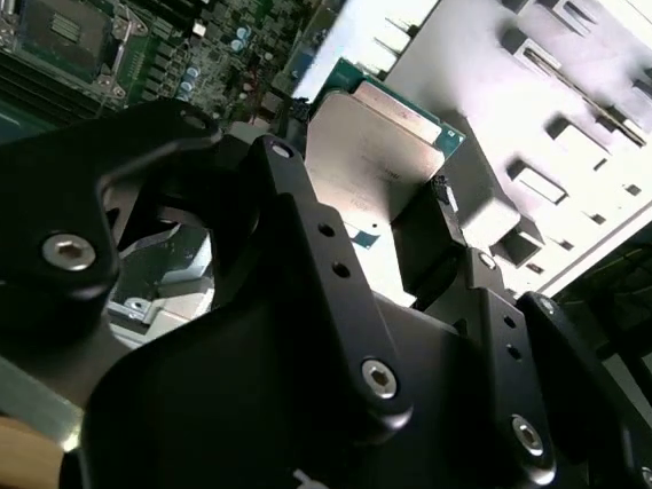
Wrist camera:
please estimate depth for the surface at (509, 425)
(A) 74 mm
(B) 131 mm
A

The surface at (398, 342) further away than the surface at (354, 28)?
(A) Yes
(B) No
B

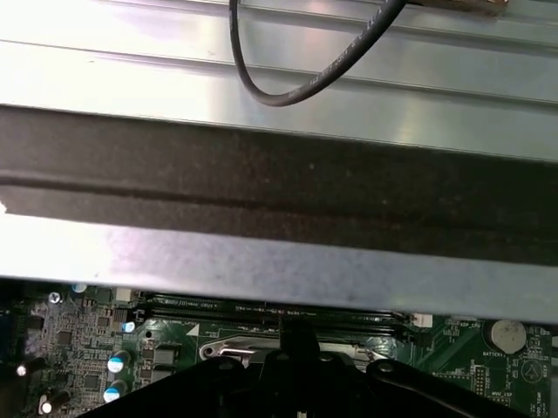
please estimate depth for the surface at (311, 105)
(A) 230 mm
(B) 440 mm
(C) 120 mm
A

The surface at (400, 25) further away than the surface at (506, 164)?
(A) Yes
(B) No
A

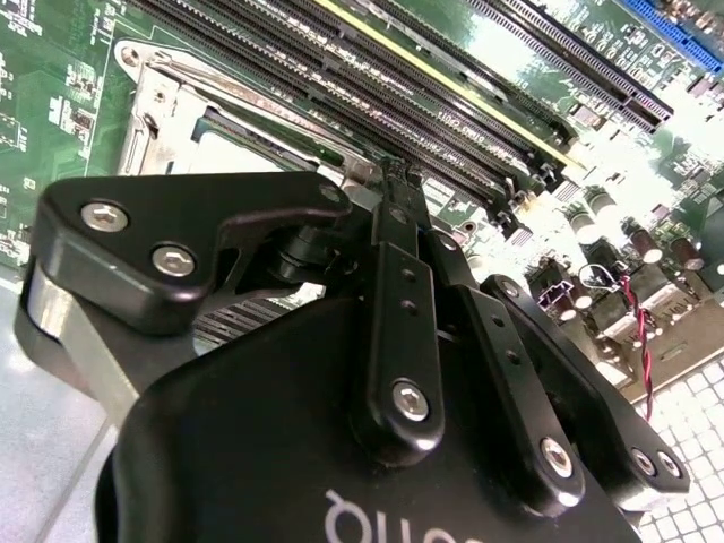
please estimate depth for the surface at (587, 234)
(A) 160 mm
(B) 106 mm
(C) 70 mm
A

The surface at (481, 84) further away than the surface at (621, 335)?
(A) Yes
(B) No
B

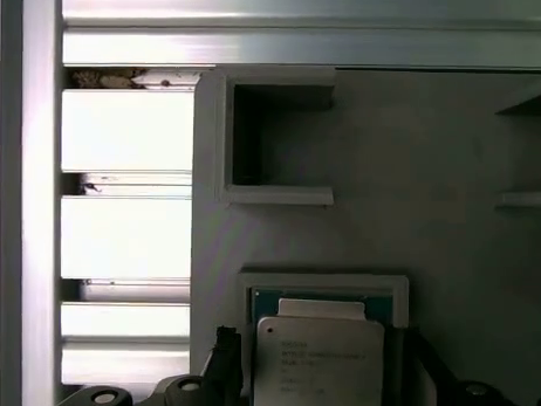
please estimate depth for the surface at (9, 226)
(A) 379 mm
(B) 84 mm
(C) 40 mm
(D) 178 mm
D

